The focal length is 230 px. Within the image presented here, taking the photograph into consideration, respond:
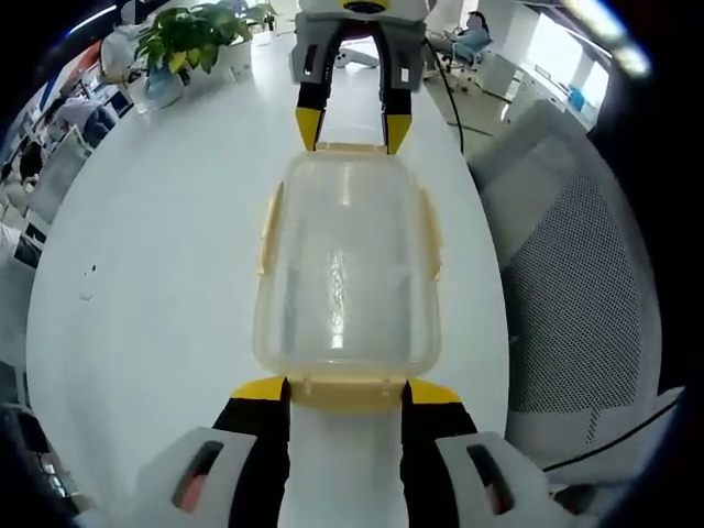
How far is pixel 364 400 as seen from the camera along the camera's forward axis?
10.5 centimetres

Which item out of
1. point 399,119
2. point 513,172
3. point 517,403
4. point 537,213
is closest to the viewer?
point 399,119

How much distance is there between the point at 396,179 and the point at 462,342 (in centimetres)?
16.4

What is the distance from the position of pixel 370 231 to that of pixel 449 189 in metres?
0.162

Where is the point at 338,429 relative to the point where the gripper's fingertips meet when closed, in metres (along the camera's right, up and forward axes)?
(-0.007, -0.084, 0.042)

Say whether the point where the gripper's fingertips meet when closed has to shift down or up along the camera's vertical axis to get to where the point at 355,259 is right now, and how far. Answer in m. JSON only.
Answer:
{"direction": "up", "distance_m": 0.060}

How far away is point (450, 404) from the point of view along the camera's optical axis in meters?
0.078

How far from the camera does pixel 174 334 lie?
18.8 cm

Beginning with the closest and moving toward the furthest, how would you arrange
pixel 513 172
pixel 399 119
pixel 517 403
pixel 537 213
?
pixel 399 119 → pixel 517 403 → pixel 537 213 → pixel 513 172

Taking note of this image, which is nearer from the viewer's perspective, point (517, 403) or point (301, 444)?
point (301, 444)

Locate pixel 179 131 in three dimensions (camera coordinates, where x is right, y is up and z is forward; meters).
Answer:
(-0.359, 0.299, 0.326)

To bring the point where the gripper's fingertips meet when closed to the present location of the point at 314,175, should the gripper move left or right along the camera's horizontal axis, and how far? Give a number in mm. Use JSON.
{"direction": "left", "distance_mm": 28}

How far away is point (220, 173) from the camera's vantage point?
0.269 m

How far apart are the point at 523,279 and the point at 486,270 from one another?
0.233 feet

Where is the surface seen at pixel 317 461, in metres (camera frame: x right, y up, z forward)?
(-0.028, -0.166, 0.154)

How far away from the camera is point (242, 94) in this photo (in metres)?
0.374

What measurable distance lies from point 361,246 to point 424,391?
11.6 centimetres

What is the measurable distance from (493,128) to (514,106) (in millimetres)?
941

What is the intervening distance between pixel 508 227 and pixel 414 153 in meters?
0.169

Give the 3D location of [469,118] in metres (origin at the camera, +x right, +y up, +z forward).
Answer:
(1.269, 1.630, 1.823)

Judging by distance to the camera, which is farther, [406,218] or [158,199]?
[158,199]

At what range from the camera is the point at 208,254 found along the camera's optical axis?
0.730 feet

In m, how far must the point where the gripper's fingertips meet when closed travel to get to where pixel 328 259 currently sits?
0.080

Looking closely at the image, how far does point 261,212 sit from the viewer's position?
0.244 m

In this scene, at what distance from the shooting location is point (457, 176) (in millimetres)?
281

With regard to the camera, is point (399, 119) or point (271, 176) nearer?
point (399, 119)

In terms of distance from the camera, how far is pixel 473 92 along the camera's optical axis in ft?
7.195
